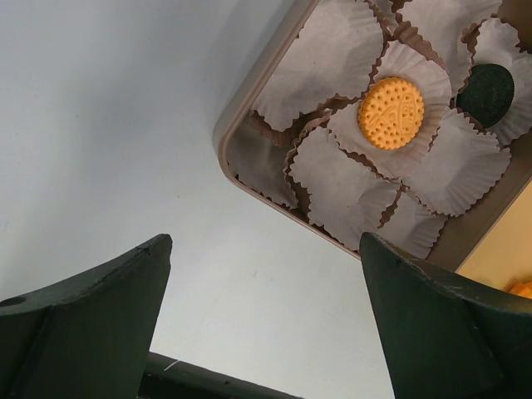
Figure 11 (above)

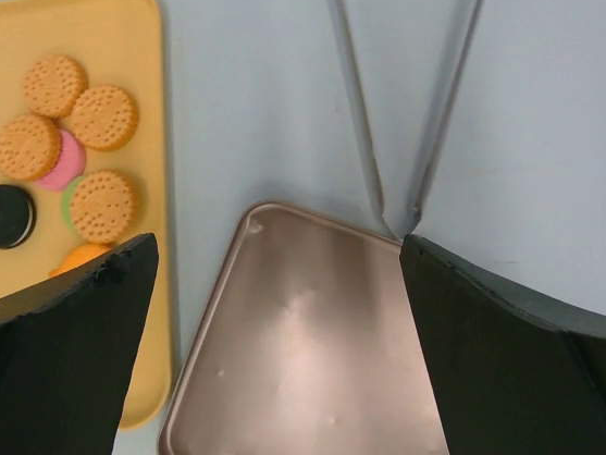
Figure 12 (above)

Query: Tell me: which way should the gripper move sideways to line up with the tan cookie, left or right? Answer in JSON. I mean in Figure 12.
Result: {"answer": "left"}
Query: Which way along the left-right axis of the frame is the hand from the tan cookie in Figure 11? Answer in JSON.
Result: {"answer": "left"}
